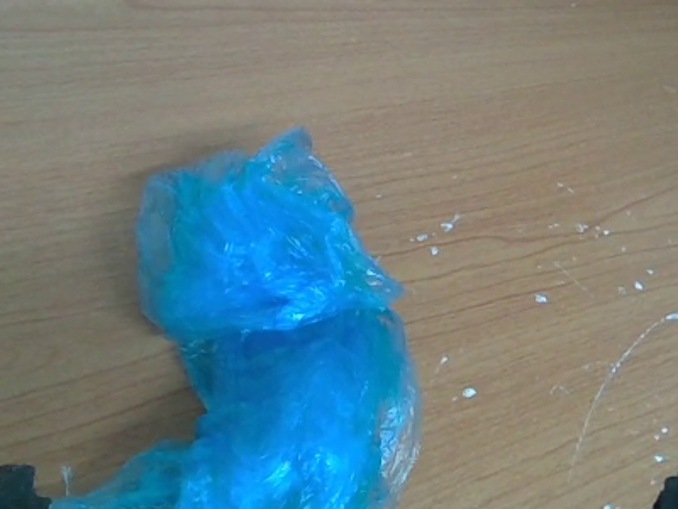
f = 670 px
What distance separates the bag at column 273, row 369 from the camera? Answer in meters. 0.238 meters.
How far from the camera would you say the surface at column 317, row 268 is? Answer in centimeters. 24.4 centimeters.
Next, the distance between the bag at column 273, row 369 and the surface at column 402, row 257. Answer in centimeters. 10.4 centimeters.
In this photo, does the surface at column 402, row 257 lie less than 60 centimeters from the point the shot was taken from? Yes.
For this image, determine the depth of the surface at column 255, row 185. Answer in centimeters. 25.0 centimeters.
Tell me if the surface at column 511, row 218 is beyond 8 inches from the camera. Yes.
